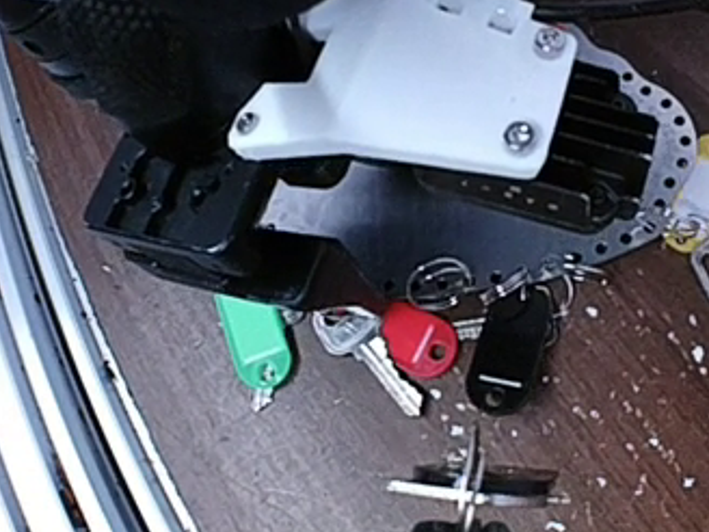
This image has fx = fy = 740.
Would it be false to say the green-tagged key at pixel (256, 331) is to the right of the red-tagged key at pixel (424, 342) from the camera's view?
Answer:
yes
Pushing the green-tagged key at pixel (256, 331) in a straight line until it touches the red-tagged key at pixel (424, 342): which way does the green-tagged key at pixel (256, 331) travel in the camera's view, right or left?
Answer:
right
